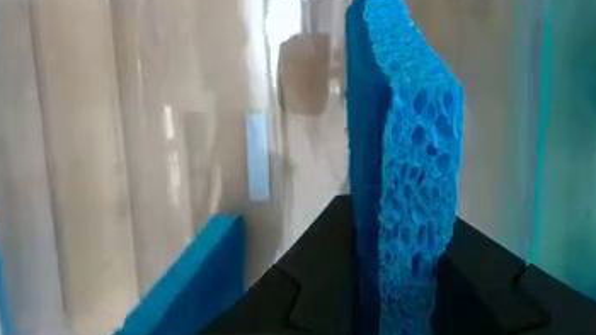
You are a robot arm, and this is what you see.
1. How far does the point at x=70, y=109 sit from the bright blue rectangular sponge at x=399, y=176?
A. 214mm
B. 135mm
A
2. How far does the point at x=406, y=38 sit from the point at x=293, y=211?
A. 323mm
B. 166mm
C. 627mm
B
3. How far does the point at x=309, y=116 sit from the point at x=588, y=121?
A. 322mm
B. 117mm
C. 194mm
B
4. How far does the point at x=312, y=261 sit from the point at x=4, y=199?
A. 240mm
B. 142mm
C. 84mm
A
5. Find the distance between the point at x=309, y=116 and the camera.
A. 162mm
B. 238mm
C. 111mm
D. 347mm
B
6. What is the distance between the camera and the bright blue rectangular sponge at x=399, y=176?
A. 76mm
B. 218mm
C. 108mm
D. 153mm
A
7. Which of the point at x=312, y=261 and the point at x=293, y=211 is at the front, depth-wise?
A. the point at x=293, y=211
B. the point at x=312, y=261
B
